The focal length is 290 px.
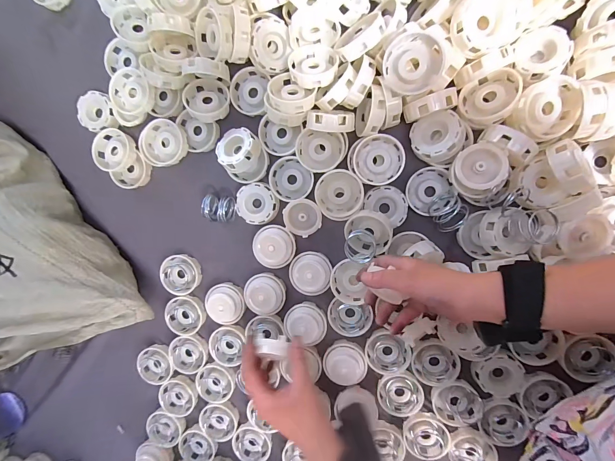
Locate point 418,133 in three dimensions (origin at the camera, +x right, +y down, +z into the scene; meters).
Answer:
(0.138, -0.121, 0.364)

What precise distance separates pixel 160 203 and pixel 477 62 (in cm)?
46.8

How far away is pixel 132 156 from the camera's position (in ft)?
1.431

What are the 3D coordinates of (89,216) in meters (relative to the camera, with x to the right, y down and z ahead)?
(-0.362, -0.023, 0.486)

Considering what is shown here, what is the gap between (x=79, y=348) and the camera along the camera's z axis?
0.512m

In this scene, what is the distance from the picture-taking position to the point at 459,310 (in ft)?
0.886

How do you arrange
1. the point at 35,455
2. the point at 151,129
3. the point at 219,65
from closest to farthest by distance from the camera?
the point at 219,65, the point at 151,129, the point at 35,455

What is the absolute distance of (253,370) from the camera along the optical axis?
0.315 metres

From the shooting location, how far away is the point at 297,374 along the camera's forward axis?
1.030ft

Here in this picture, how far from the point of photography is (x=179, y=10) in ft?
1.324

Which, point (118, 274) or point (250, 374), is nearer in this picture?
point (250, 374)

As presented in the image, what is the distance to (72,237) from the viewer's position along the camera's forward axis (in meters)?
0.419

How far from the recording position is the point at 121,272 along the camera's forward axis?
0.439m

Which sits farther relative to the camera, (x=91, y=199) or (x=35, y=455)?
(x=35, y=455)

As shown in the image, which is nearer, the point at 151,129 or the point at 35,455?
the point at 151,129

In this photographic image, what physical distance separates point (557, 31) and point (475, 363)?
413mm

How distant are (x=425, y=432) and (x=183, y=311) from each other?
0.403 meters

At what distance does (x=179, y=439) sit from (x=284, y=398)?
30.8cm

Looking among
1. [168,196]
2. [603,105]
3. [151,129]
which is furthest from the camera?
[168,196]

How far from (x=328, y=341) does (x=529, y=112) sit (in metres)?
0.382

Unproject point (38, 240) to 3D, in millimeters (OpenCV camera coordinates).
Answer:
(-360, 13, 392)

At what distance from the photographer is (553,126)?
13.22 inches

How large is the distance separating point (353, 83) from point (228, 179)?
220 mm
